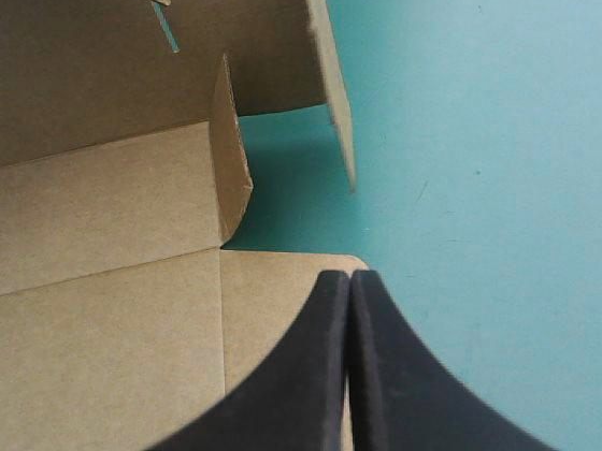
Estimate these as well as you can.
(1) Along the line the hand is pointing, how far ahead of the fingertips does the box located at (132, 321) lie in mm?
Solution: 172 millimetres.
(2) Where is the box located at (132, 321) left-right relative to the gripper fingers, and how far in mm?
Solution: Left 131 millimetres.
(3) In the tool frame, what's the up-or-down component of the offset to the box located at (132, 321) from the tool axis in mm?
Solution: Down 132 millimetres.
